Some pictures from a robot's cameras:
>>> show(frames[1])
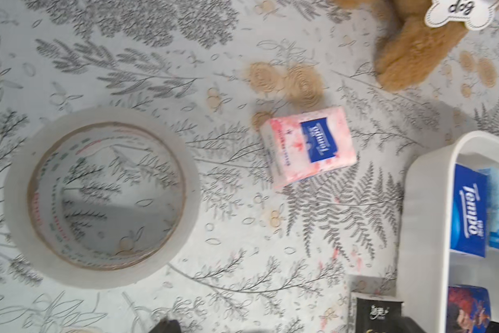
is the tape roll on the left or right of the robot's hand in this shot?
Left.

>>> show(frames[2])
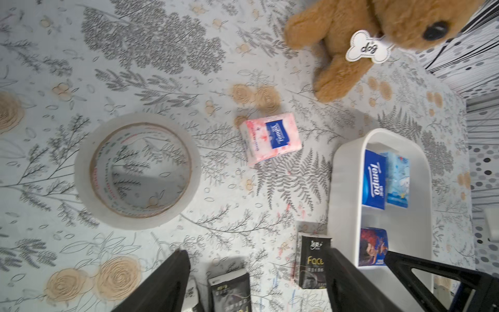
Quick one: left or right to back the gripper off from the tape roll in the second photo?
Right.

